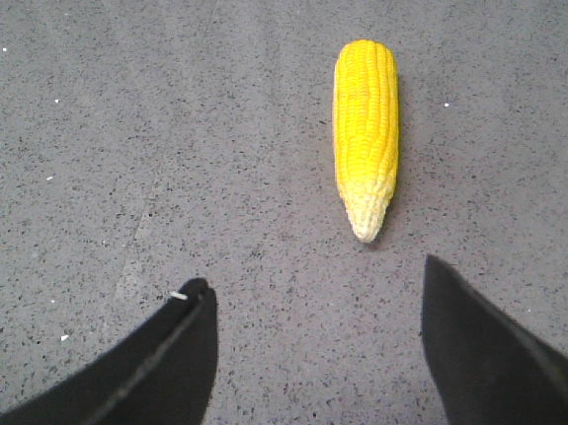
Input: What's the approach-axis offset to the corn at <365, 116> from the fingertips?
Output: 23.3 cm
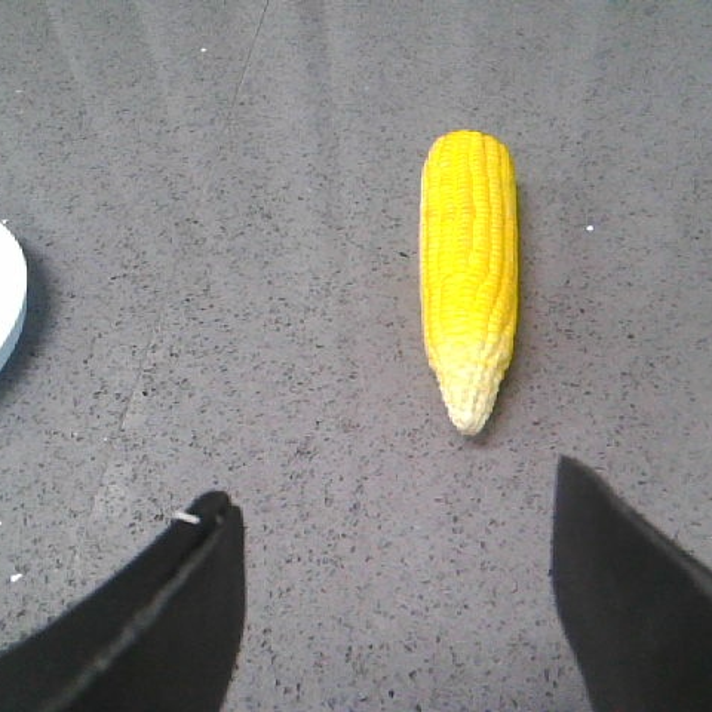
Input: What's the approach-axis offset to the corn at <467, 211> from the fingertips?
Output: 25.2 cm
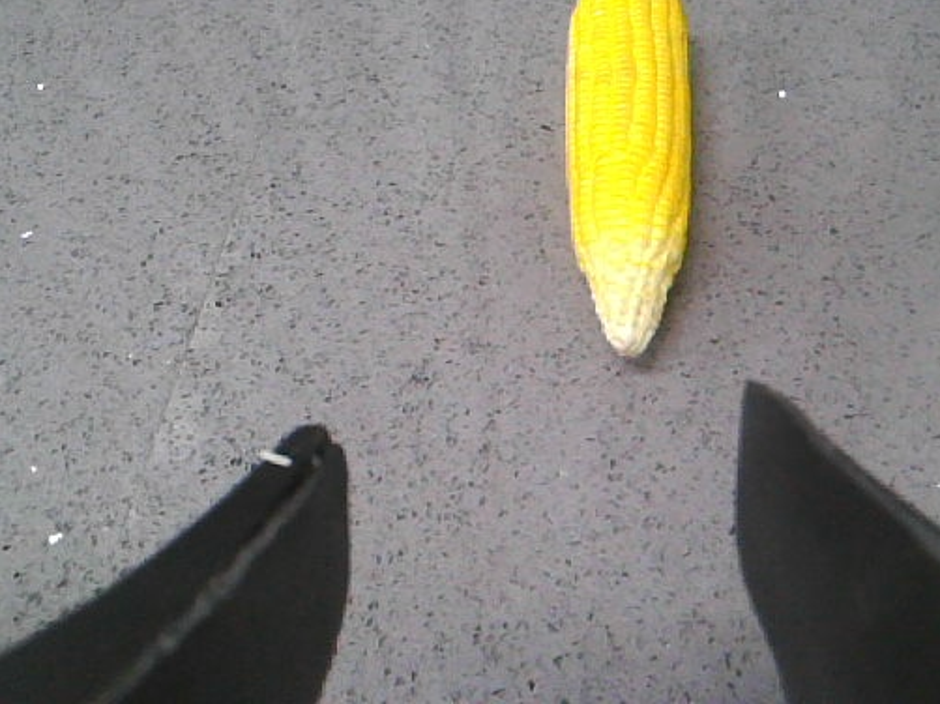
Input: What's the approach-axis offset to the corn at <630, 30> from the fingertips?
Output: 27.4 cm
